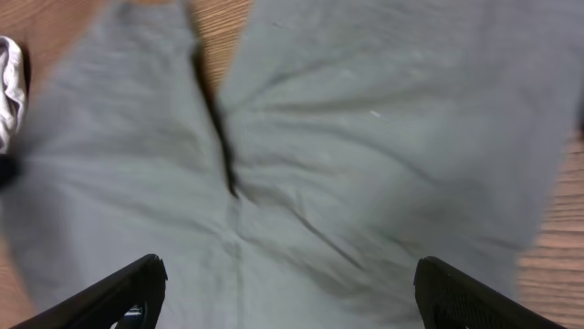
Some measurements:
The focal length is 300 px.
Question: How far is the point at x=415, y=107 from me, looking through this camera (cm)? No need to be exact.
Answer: 26 centimetres

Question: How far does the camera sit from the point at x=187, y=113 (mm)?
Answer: 347 millimetres

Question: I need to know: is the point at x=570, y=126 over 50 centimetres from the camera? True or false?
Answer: false

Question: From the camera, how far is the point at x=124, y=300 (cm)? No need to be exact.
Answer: 7 centimetres

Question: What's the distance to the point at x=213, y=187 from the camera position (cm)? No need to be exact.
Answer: 33 centimetres

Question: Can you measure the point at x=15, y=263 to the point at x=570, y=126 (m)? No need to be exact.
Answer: 0.72 metres

